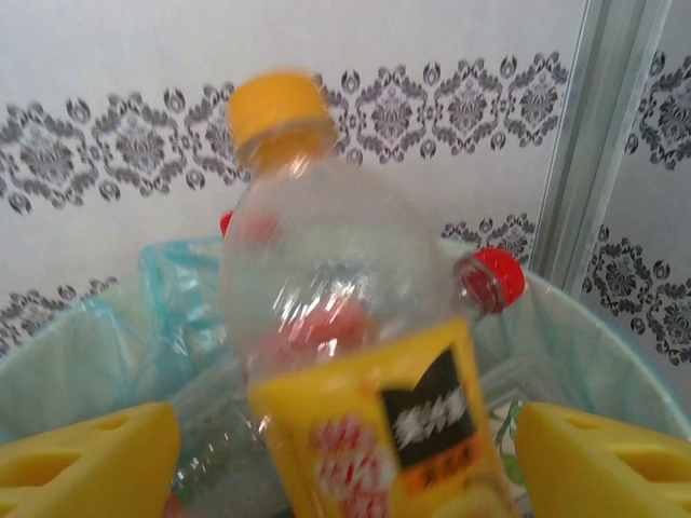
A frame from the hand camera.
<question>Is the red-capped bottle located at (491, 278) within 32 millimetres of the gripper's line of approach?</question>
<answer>no</answer>
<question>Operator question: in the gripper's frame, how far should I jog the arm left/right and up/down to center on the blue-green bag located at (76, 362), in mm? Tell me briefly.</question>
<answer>The gripper should go 129 millimetres left and 58 millimetres down.</answer>
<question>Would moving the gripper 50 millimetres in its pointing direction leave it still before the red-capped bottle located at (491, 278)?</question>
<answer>yes</answer>
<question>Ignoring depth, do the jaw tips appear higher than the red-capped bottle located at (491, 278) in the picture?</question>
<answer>No.</answer>
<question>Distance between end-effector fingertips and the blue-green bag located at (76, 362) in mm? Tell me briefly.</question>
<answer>It's 169 millimetres.</answer>
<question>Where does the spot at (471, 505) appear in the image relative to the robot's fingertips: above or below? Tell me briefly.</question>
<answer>The spot at (471, 505) appears below the robot's fingertips in the image.</answer>
